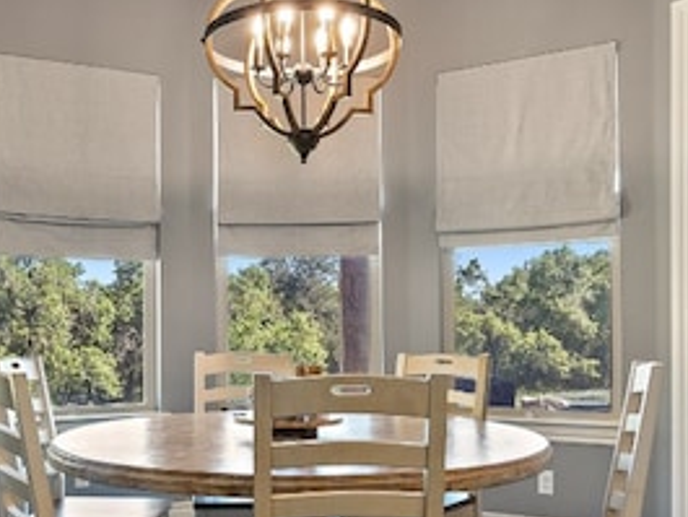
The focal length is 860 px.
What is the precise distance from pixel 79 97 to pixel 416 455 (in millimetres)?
2814

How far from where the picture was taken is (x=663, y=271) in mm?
3709

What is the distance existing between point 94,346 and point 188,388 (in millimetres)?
485

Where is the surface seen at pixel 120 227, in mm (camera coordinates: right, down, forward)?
(-1055, -143, 4009)

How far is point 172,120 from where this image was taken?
4149mm

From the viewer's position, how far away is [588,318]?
3.96 meters

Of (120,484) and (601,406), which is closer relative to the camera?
(120,484)

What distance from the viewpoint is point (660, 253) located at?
373cm

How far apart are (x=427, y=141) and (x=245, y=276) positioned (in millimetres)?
1091

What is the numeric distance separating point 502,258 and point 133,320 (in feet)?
5.82

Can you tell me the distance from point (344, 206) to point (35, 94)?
1.51 meters

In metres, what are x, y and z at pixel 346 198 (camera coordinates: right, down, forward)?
(0.00, -0.28, 4.21)

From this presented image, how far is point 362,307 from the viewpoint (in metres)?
4.26

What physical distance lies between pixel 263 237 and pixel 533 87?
141cm

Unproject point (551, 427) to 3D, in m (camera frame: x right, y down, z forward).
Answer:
(0.92, 0.76, 3.90)

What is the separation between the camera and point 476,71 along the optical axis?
13.6 feet

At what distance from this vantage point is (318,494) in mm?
1748

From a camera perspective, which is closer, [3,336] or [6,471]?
[6,471]

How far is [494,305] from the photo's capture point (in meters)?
4.13

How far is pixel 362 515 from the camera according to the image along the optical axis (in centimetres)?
174

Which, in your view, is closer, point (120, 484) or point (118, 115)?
point (120, 484)
